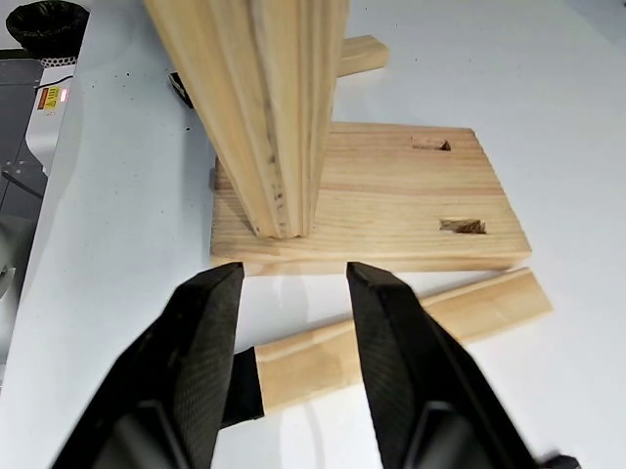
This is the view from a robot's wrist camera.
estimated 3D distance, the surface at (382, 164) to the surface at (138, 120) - 0.220 meters
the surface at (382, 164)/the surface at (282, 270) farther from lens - The surface at (382, 164)
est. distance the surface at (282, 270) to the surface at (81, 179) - 0.178 meters
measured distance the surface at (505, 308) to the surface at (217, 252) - 0.196 meters
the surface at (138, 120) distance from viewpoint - 0.268 meters
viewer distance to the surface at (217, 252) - 0.189 meters
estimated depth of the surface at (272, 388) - 0.164 meters
